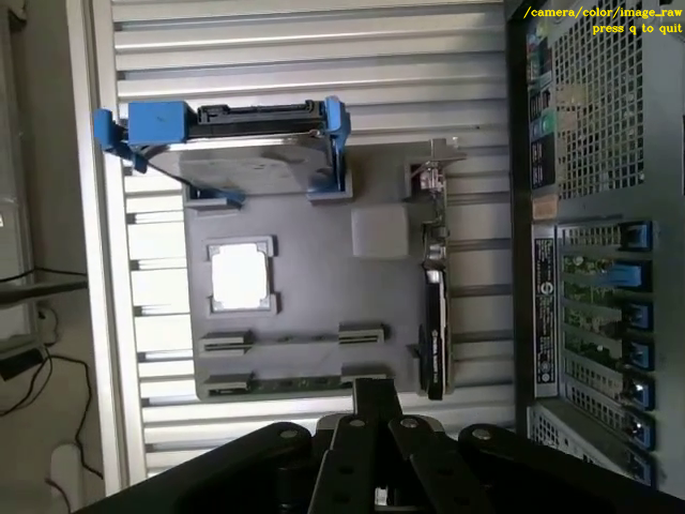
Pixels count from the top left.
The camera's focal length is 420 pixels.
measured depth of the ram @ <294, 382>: 13.6 in
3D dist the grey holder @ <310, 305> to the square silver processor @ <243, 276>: 2.4 in
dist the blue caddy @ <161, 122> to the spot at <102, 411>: 11.2 in
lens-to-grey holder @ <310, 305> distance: 13.8 in
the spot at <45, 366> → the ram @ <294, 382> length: 49.1 in
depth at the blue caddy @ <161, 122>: 7.6 in
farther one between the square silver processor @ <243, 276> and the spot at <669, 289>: the square silver processor @ <243, 276>
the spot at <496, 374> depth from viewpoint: 14.4 in
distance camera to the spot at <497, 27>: 13.8 in
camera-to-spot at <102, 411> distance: 14.2 in
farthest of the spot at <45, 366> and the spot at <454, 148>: the spot at <45, 366>
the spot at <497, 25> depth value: 13.8 in
